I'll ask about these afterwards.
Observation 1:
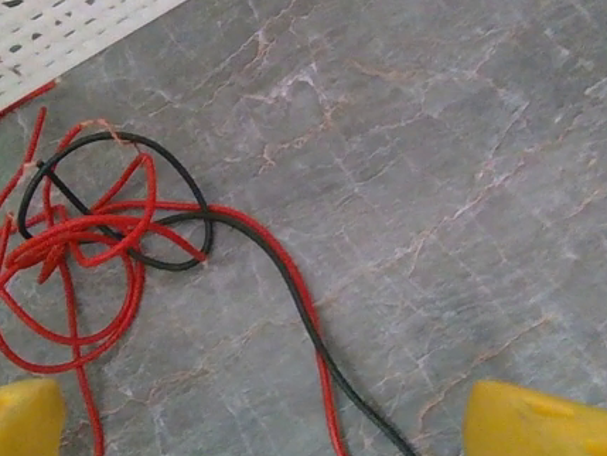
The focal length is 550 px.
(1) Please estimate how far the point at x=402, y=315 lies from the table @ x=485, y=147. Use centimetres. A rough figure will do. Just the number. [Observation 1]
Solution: 7
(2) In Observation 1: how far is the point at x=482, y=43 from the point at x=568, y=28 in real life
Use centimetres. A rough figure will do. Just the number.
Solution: 3
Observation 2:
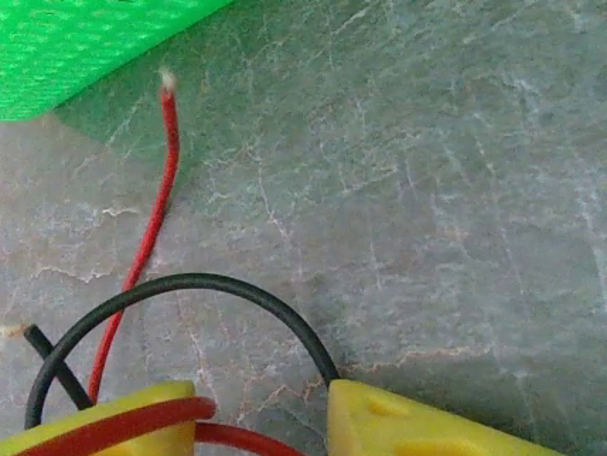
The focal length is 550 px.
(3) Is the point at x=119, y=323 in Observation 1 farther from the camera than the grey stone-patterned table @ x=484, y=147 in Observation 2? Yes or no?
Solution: yes
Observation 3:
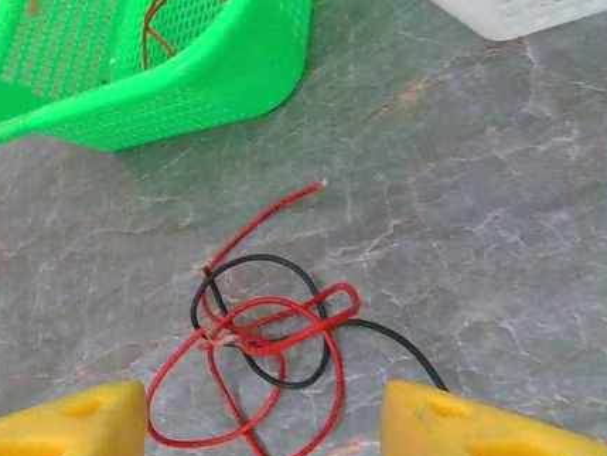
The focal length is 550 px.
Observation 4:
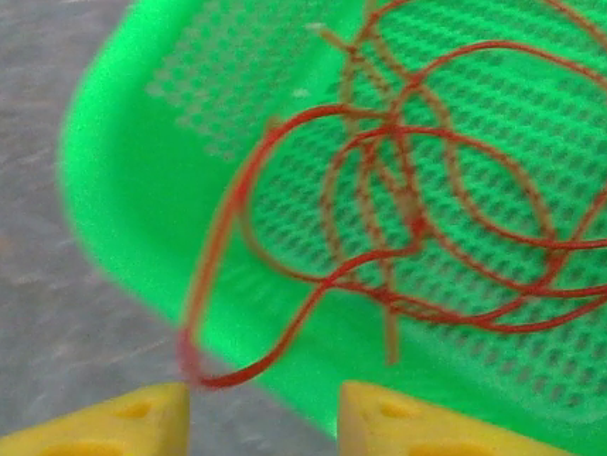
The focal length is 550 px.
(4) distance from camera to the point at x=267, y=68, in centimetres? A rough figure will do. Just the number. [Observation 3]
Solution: 30
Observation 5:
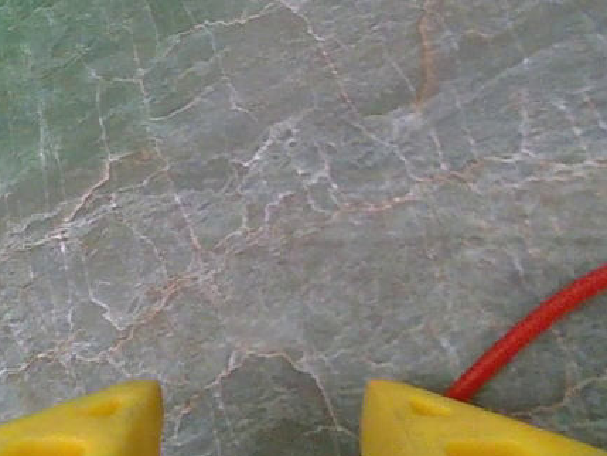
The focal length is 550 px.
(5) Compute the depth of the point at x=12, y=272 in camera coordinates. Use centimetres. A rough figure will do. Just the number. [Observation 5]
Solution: 14
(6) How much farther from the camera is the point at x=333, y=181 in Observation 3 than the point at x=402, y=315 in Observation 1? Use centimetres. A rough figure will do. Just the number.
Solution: 9
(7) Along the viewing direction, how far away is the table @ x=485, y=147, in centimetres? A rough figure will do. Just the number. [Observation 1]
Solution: 22
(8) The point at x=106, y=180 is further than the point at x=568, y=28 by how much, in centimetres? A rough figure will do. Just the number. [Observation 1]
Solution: 4
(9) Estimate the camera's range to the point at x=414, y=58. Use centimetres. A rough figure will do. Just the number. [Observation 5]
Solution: 11
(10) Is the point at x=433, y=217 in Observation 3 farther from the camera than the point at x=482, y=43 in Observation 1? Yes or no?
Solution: yes
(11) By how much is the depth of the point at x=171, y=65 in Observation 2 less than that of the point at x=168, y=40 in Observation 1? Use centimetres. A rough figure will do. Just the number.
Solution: 11
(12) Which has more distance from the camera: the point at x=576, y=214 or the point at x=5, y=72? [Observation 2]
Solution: point at x=5, y=72
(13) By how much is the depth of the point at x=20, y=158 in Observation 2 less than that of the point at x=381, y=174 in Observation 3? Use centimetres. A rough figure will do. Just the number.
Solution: 4
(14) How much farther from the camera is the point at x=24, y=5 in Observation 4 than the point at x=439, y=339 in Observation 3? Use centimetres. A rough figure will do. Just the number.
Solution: 11
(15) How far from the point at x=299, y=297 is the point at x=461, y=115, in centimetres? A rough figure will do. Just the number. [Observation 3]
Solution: 12
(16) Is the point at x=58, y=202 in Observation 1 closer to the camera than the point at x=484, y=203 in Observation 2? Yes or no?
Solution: no
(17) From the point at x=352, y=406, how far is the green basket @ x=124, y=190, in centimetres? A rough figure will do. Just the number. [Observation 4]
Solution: 14
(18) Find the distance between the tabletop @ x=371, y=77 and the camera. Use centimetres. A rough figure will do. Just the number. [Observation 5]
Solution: 11
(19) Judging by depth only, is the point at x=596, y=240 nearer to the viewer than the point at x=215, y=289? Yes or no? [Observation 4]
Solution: no
